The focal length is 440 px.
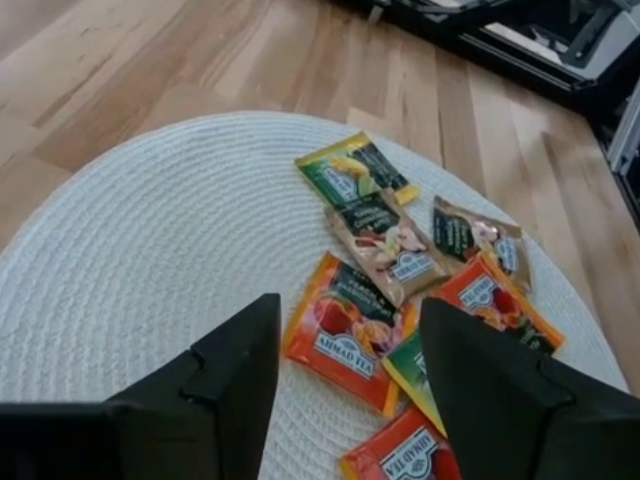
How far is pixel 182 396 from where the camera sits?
5.8cm

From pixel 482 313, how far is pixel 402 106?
0.218 metres

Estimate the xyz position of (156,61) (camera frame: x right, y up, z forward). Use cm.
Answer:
(-11.9, 13.0, 31.9)

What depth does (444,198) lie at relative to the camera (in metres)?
0.340

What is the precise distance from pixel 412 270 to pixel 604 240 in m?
0.235

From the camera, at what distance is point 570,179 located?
0.442 m

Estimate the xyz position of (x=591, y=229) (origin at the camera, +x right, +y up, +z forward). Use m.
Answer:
(0.248, 0.009, 0.398)

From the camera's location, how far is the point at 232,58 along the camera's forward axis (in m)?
0.354

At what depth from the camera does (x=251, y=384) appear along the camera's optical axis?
0.243 feet

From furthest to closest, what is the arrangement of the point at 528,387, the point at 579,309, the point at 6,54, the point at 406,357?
the point at 579,309 → the point at 6,54 → the point at 406,357 → the point at 528,387

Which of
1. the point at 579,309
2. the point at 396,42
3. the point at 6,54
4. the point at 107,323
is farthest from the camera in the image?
the point at 396,42

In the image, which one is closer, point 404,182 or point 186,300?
point 186,300

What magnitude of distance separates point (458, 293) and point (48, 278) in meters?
0.225

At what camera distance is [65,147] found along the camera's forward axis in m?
0.245

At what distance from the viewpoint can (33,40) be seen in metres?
0.286

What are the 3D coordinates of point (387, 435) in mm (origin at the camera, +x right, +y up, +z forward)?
(31, -91, 204)

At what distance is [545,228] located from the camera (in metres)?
0.371

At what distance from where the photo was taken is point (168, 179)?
0.255 m

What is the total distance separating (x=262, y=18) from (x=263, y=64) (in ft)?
0.249

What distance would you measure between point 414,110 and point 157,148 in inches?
9.62

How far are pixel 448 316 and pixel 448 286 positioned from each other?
0.192 m

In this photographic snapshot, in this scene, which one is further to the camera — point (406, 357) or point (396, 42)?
point (396, 42)
